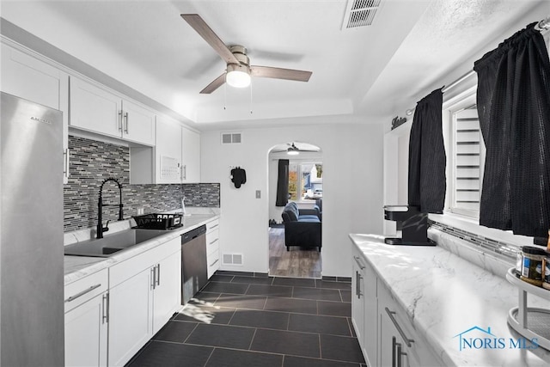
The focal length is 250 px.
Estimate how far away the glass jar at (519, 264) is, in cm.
90.4
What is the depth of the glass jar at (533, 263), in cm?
85.3
